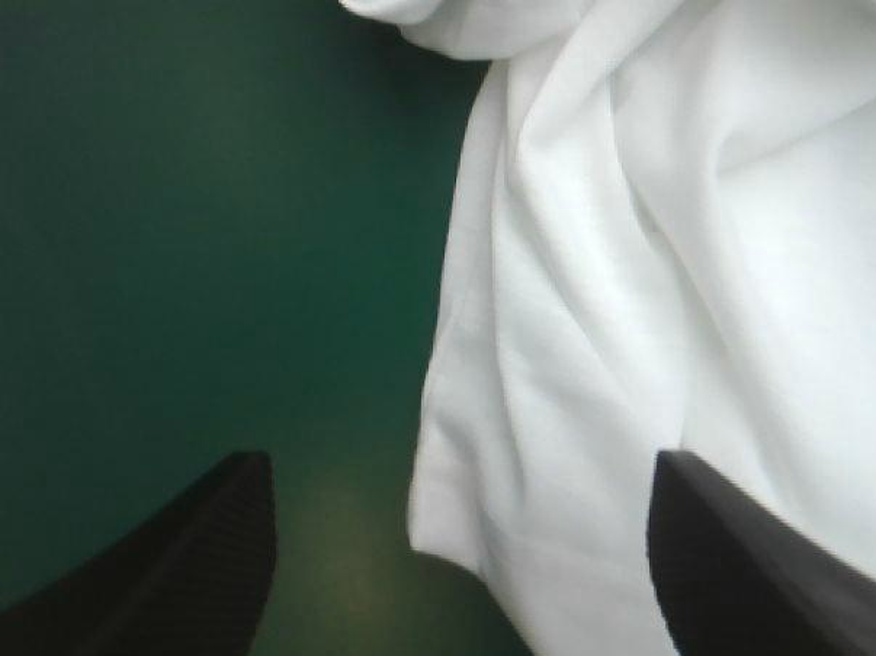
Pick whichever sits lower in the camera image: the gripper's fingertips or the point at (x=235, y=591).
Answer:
The point at (x=235, y=591)
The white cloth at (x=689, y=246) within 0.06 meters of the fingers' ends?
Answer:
No
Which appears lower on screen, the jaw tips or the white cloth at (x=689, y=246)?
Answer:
The jaw tips
